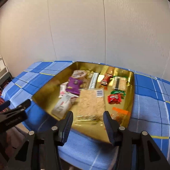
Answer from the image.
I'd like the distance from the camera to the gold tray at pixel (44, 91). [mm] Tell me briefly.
260mm or so.
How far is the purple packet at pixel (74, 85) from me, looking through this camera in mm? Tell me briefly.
Estimated at 277mm.
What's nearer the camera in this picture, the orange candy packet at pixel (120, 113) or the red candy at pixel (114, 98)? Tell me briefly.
Closer: the orange candy packet
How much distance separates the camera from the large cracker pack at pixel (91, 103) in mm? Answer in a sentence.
I'd estimate 208mm.
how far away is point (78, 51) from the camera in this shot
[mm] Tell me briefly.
497mm or so.
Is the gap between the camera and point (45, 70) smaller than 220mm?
no
